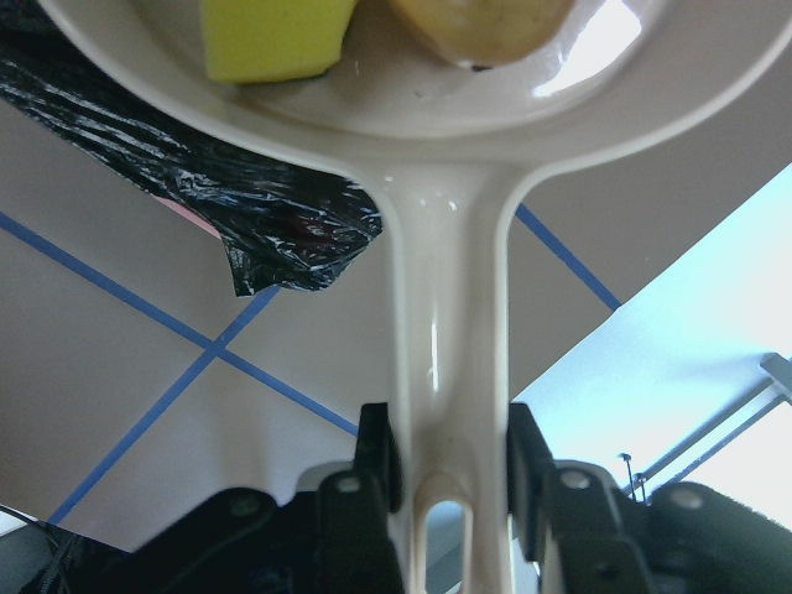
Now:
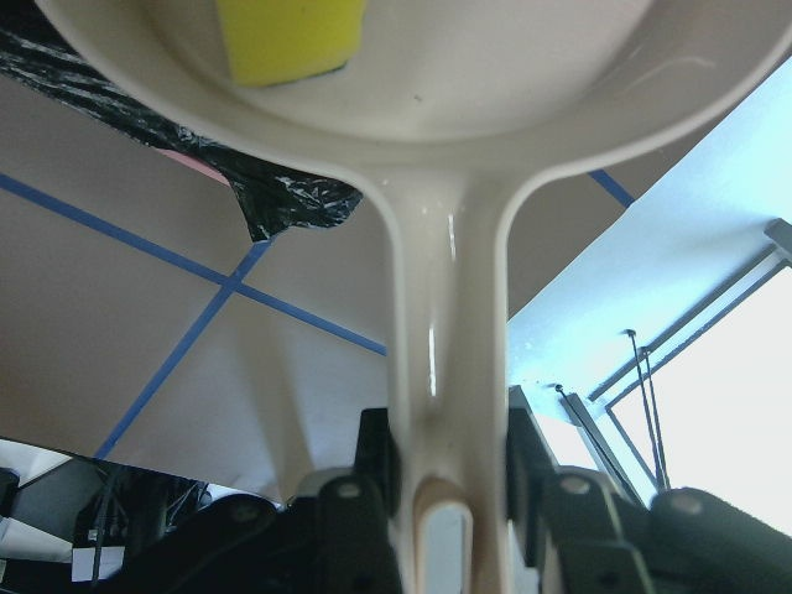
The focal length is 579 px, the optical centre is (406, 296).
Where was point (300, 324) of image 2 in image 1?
[279, 398]
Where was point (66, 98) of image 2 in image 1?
[77, 140]
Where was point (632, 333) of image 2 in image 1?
[628, 458]
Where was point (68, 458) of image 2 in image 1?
[22, 524]
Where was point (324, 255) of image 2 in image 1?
[311, 328]
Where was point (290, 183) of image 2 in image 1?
[279, 244]
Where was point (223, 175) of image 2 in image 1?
[216, 228]
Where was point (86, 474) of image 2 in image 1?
[36, 545]
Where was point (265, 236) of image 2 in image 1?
[249, 292]
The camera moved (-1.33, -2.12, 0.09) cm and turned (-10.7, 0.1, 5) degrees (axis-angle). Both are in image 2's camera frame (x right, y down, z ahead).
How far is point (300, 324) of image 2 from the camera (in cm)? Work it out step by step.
Match in image 1: (279, 398)
Lens distortion: small
Corrected for the turn = (279, 398) rotated by (10.7, -0.1, -5) degrees = (285, 299)
Shift in y = 299 − 324 = -25 px
Pixels from centre = 299 − 296 = 3 px
Depth = (focal length × move down − pixels from centre × move ahead) / shift = (579 × (-2.12) − 3 × 0.09) / (-25) = (-1227.48 − 0.27) / (-25) = -1227.75 / (-25) = 49.1 cm
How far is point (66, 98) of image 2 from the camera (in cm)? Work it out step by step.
Match in image 1: (77, 140)
Lens distortion: small
Corrected for the turn = (77, 140) rotated by (10.7, -0.1, -5) degrees = (35, 49)
Shift in y = 49 − 98 = -49 px
Pixels from centre = 49 − 296 = -247 px
Depth = (focal length × move down − pixels from centre × move ahead) / shift = (579 × (-2.12) − (-247) × 0.09) / (-49) = (-1227.48 − (-22.23)) / (-49) = -1205.25 / (-49) = 24.6 cm
